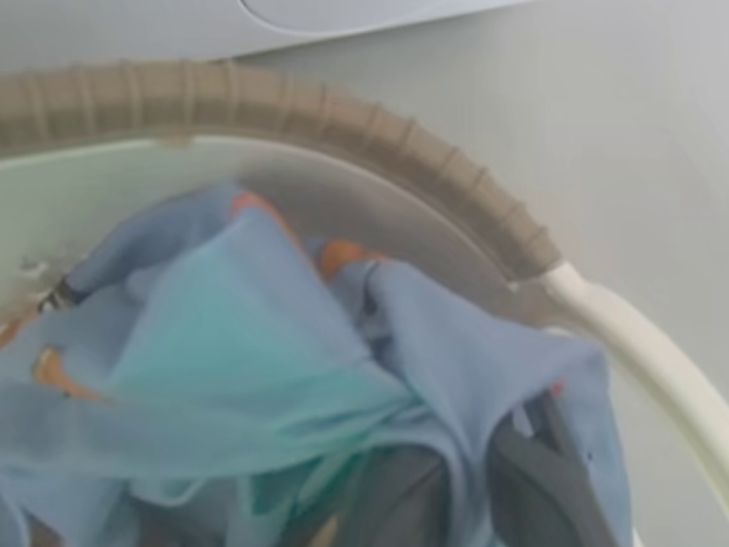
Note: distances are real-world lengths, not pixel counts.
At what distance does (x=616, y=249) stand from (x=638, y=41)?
13.2cm

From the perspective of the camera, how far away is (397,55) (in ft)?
1.020

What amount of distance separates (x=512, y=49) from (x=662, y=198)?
112 mm

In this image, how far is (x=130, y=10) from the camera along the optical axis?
0.184 meters

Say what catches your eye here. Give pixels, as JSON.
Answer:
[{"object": "clothes", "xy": [220, 368]}, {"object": "basket", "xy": [166, 100]}, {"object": "cream handle", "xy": [699, 423]}]

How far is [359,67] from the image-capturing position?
30.1cm

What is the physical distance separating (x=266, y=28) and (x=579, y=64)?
19.6cm

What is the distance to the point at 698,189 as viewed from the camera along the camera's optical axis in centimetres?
34.9

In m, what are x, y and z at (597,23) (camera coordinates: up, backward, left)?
(0.140, -0.360, -0.127)

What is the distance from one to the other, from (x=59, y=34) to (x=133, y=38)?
0.020 metres

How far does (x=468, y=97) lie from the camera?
319mm

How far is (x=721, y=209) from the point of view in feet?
1.147

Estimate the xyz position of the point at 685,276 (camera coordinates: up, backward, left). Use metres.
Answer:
(-0.002, -0.330, -0.166)

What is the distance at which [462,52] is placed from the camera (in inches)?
12.76

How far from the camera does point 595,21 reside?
0.359 meters
